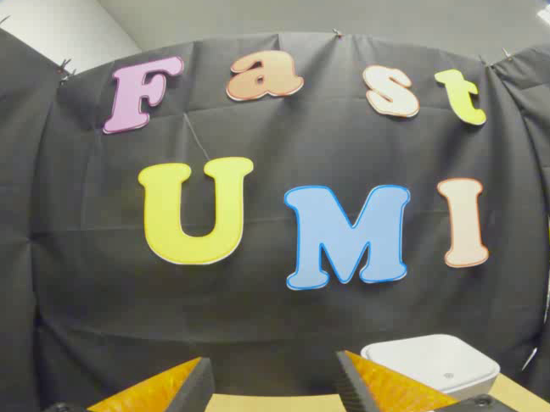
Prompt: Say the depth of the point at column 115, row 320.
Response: 26.6 in

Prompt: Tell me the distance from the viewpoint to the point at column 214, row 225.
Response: 29.4 in

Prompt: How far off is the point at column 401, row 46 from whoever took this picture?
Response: 36.6 in

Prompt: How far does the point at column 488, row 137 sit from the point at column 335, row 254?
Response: 34.6 in

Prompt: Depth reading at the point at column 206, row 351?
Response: 26.6 in

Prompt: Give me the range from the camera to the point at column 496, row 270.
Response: 29.1 in

